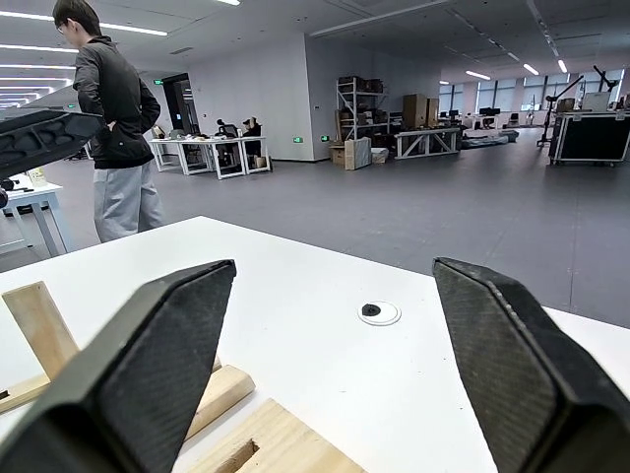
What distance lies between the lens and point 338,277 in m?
0.517

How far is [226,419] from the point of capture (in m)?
0.280

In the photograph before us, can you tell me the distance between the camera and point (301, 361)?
0.341 m

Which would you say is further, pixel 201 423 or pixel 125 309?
pixel 201 423

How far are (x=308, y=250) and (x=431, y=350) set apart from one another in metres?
0.344

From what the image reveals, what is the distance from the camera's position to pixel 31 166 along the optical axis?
203 millimetres

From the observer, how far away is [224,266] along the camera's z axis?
0.096m

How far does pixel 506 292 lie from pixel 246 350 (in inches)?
13.61

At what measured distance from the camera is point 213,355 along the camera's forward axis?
86mm

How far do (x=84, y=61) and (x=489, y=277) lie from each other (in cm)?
187.1

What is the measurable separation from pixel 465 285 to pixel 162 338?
0.074 meters

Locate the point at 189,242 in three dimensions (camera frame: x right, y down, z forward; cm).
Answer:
(-33.1, -2.0, 72.2)

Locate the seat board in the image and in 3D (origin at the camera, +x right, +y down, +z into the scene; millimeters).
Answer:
(276, 453), at (-37, 150, 222)

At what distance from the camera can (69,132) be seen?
208 mm

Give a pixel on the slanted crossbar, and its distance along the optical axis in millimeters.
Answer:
[39, 324], 248 millimeters

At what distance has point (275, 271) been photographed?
1.811 ft

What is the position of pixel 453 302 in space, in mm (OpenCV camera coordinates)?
(37, 15, 88)

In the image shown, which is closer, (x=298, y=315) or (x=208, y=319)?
(x=208, y=319)

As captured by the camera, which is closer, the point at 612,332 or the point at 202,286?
the point at 202,286
